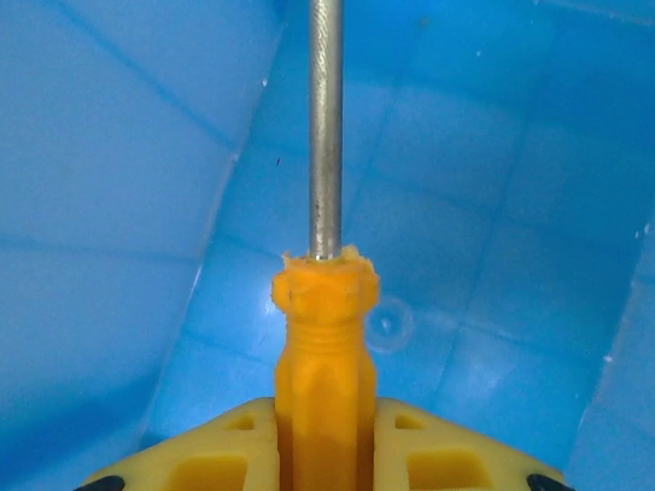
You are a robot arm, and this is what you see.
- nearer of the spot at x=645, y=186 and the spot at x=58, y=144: the spot at x=58, y=144
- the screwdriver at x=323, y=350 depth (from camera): 0.072 m
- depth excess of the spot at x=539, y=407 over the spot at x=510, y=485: 0.078 m
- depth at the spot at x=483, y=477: 0.065 m
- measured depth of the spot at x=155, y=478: 0.063 m
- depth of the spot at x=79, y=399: 0.117 m
